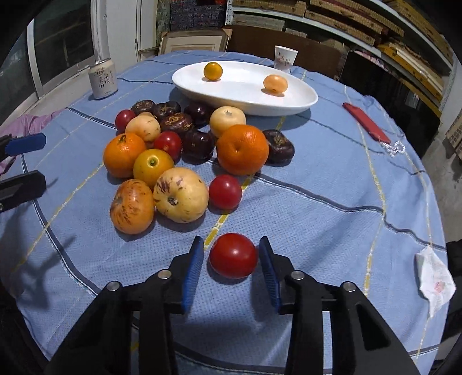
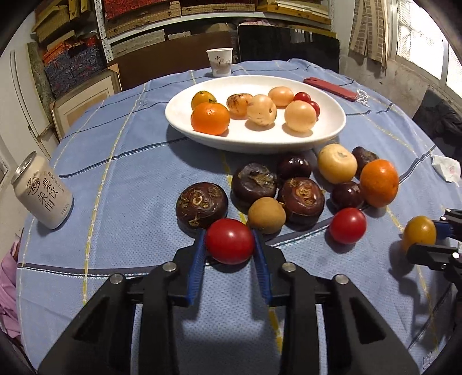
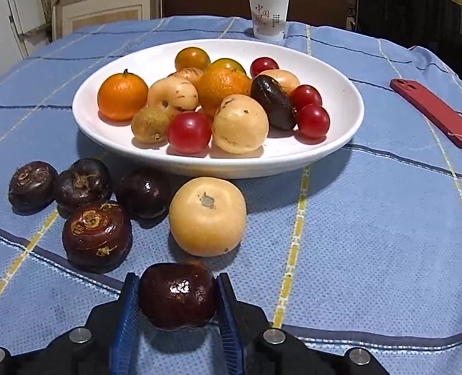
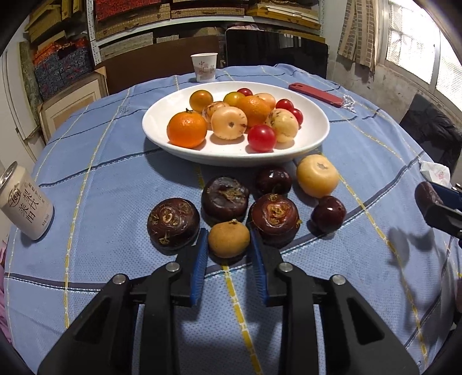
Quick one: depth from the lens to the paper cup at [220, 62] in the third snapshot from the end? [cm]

Maybe 38.6 cm.

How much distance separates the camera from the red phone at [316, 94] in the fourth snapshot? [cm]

The red phone at [316, 94] in the fourth snapshot sits about 36.1 cm away.

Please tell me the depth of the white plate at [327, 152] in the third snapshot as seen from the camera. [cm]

17.0 cm.

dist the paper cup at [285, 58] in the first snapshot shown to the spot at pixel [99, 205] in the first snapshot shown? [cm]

About 56.4 cm.

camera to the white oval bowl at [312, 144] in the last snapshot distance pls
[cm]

About 15.3 cm.

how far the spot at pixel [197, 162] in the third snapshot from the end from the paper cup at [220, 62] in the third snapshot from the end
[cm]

roughly 36.7 cm

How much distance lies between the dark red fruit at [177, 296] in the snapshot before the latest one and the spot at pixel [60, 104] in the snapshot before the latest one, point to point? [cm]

About 29.6 cm apart.

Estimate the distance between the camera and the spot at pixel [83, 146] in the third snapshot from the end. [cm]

Close to 25.3 cm.

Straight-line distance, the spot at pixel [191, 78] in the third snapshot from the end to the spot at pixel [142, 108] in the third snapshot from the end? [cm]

20.3 cm or so.

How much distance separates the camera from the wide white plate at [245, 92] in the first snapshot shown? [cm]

Its depth is about 27.7 cm.

